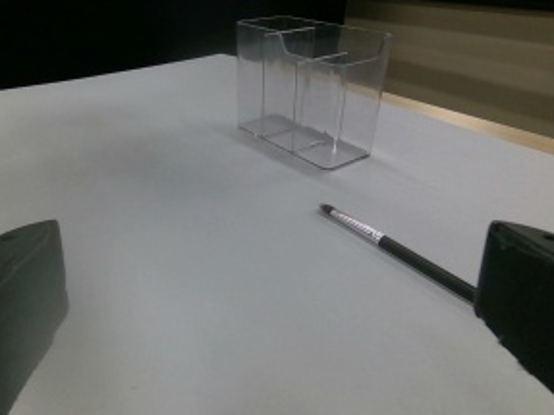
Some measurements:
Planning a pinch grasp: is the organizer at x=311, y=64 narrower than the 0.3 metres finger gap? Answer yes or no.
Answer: yes
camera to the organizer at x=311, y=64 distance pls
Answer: roughly 31.4 centimetres
